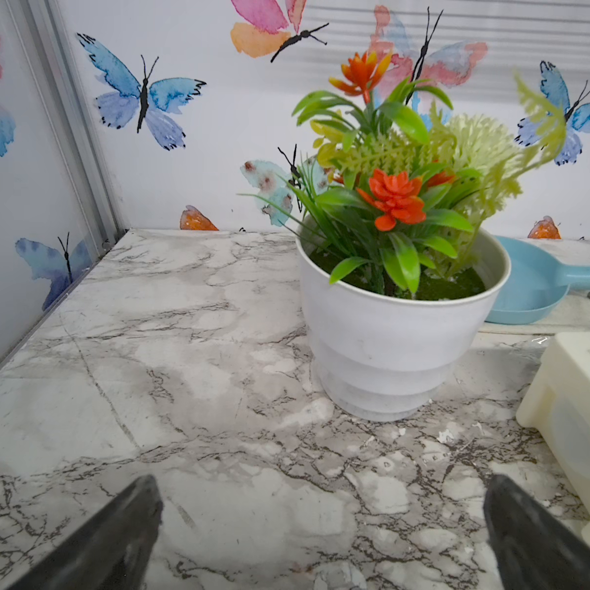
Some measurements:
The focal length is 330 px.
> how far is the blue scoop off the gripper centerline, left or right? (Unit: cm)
Right 24.5 centimeters.
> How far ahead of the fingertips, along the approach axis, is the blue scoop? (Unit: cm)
27.0 centimeters.
